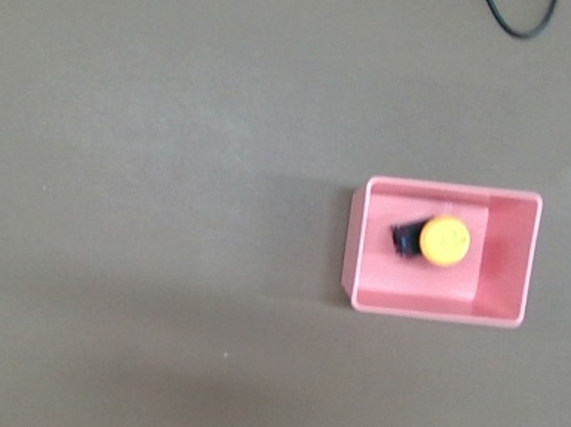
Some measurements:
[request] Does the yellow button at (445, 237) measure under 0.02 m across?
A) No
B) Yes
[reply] A
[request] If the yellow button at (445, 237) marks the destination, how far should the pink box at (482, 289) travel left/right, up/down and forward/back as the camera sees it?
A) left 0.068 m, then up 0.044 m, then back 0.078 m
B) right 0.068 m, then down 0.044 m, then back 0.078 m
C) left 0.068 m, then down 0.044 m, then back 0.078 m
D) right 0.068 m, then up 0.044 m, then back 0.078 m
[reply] A
